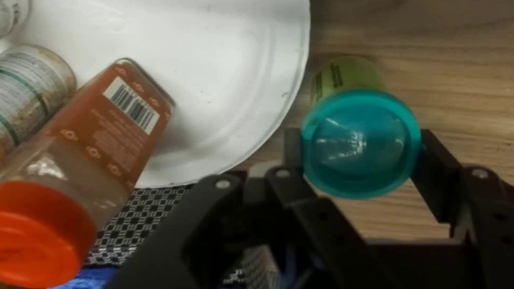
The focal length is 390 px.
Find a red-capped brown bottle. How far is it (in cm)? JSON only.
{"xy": [122, 118], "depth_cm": 19.0}
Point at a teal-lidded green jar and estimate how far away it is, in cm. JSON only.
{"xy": [348, 75], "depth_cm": 17.6}
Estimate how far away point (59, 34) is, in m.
0.212
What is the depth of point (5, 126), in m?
0.173
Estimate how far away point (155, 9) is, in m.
0.202
